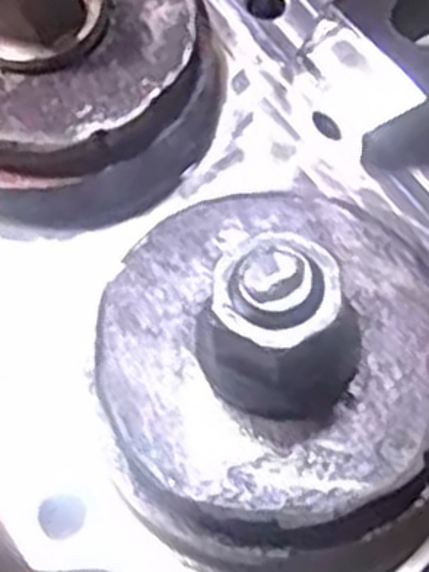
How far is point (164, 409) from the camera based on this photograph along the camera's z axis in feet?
0.662

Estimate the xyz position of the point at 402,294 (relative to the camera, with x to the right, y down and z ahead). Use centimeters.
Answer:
(3.8, 0.2, 21.0)

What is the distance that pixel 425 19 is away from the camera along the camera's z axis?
9.84 inches

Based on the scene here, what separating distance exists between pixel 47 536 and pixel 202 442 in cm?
4.2

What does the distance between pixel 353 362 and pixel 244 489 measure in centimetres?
3.3

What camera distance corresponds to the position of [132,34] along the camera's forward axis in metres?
0.246

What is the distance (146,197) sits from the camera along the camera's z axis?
0.251 m

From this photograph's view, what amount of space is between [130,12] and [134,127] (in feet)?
0.098

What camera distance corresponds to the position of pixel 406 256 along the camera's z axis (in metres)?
0.216

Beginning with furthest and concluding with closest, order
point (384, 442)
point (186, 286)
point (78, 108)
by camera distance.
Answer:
point (78, 108)
point (186, 286)
point (384, 442)

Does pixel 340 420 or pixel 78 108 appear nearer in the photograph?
pixel 340 420

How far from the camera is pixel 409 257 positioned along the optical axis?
21.6 centimetres

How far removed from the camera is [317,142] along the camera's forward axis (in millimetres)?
258

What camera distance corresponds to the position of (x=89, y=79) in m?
0.240

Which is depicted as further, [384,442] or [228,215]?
[228,215]

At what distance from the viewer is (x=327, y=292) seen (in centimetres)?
18.6

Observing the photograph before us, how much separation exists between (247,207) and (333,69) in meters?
0.048

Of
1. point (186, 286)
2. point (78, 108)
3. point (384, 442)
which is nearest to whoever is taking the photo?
point (384, 442)

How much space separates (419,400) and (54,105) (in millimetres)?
106

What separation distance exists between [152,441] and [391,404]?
4.6 cm

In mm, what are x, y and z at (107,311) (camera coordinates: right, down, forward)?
(-22, 5, 214)

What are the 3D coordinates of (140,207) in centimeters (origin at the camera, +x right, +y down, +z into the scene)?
(-1.8, -1.9, 25.2)
